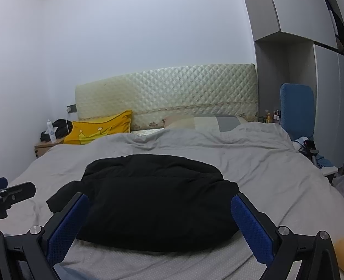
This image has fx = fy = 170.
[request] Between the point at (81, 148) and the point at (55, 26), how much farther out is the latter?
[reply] 222 mm
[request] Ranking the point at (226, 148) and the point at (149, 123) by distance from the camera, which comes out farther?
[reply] the point at (149, 123)
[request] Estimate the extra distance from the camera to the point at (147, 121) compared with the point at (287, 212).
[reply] 1075 mm
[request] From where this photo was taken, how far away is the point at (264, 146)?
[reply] 820 mm
